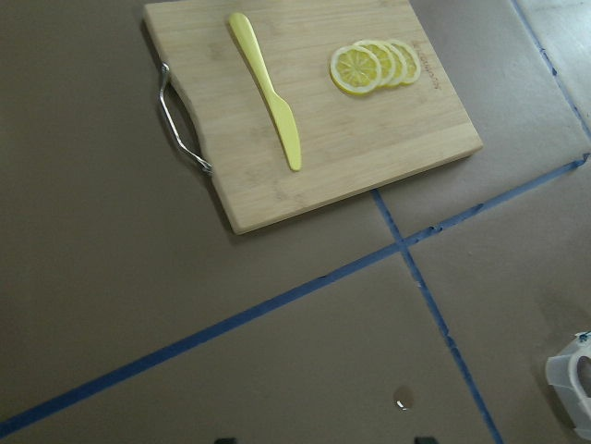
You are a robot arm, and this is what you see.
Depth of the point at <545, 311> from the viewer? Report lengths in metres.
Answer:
0.501
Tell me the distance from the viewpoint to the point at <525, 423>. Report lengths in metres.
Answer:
0.446
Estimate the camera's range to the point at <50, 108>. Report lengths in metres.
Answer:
0.368
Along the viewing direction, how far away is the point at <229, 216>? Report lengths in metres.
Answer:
0.387
